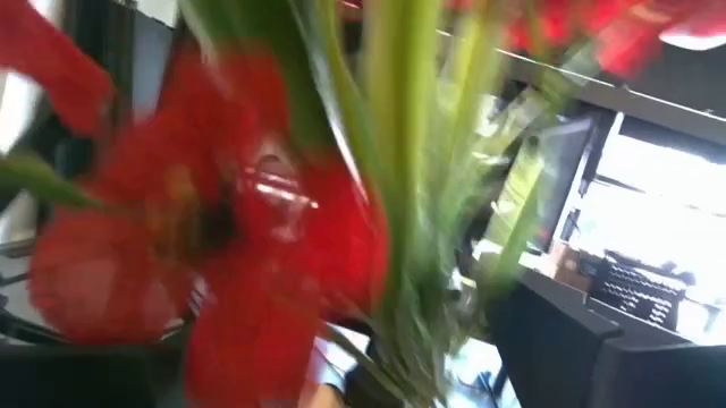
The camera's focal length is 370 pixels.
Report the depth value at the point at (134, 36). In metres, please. That's 2.517 metres.
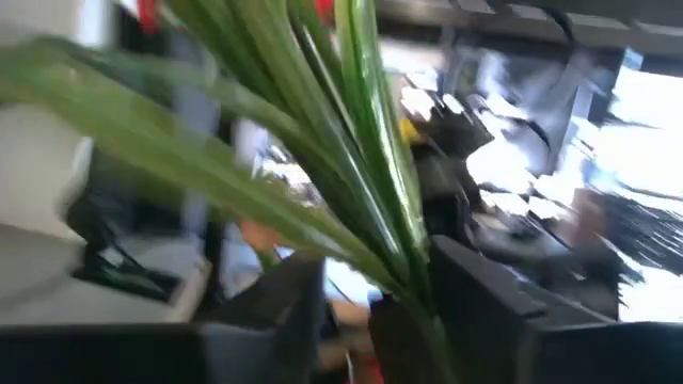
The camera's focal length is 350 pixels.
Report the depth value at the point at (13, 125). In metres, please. That's 2.222 metres.
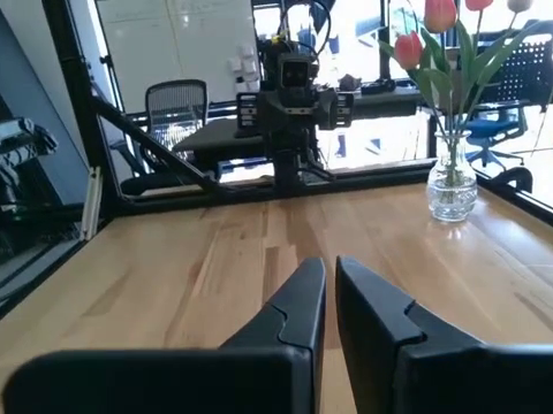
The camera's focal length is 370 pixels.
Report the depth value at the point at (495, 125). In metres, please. That's 3.287 metres.
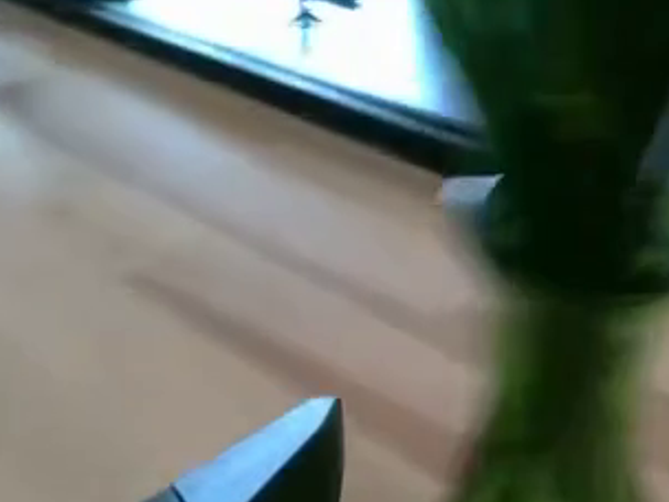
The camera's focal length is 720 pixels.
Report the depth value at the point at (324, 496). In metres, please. That's 0.093 metres.
